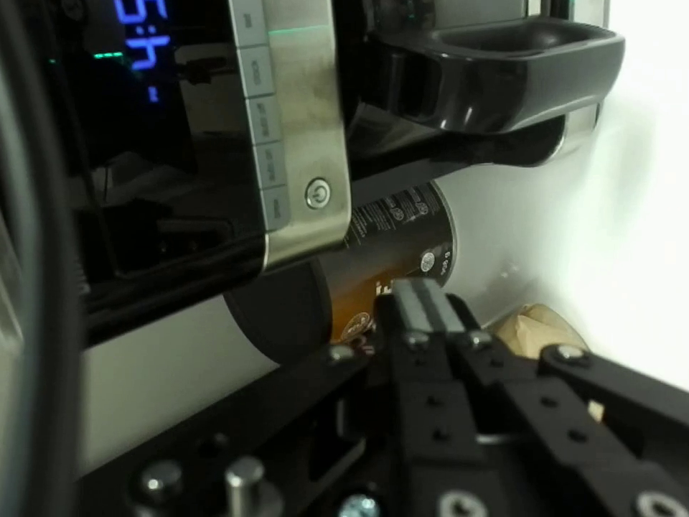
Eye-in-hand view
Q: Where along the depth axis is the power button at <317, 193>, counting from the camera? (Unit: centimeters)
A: 21
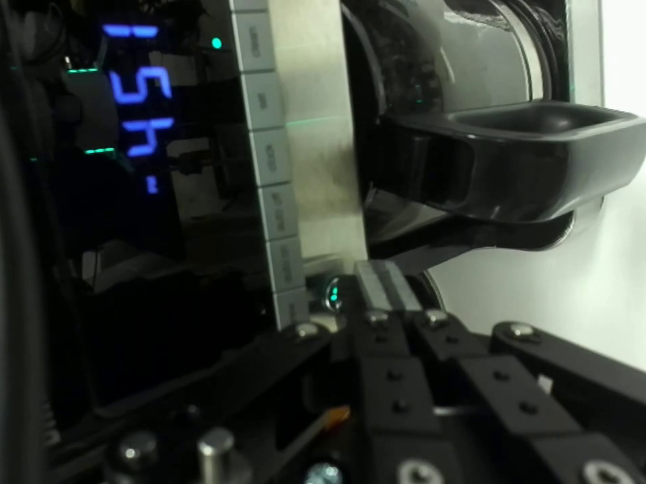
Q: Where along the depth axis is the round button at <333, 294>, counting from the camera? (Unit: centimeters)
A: 17
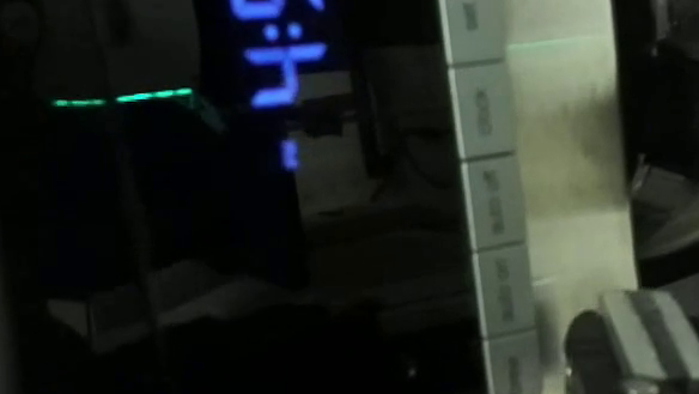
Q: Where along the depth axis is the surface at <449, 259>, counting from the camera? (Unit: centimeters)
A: 16
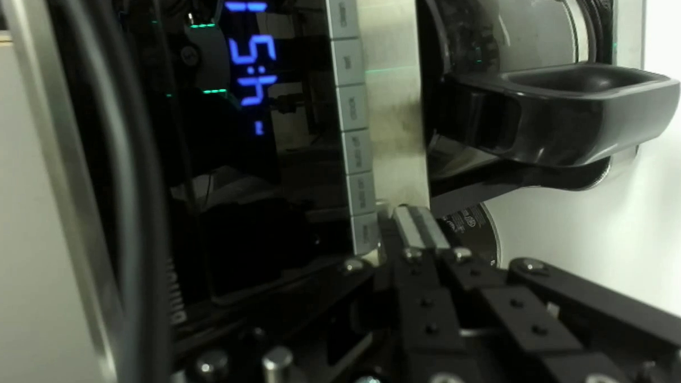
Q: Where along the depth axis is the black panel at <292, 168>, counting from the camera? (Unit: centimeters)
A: 15
